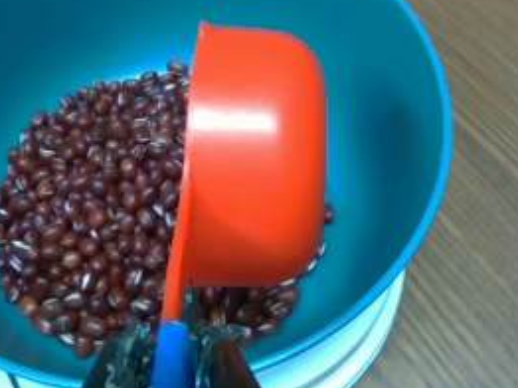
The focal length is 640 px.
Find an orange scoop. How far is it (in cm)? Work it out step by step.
Position in the image: (252, 183)
Edge pixels: (185, 172), (322, 189)
Apparent size = √((322 - 185)² + (189 - 172)²) = 138 px
True size ≈ 3.0 cm
Distance = focal length × true size / apparent size = 640 × 3.0 / 138 = 13.9 cm
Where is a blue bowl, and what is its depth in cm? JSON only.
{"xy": [76, 14], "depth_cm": 24.9}
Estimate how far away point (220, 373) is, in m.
0.08
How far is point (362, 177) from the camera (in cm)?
21.9
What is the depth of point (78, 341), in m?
0.20
